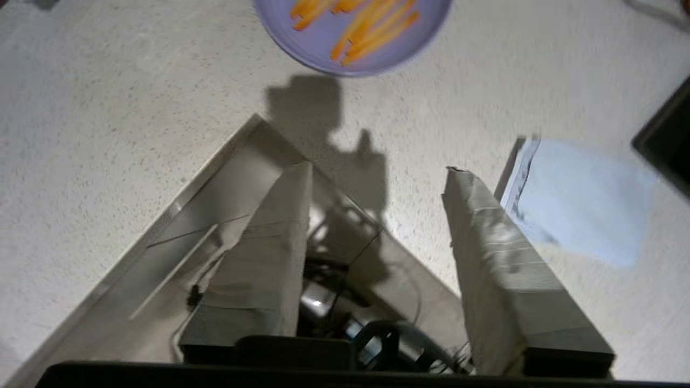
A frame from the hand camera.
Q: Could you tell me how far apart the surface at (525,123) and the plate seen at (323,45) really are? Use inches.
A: Around 8.9 in
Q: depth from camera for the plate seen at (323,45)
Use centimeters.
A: Around 34.7 cm
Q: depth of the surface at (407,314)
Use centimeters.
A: Around 38.5 cm
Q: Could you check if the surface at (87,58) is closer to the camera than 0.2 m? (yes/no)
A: No
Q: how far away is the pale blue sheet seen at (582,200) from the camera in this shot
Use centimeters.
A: Around 36.9 cm
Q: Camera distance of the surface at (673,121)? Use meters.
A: Around 0.371 m
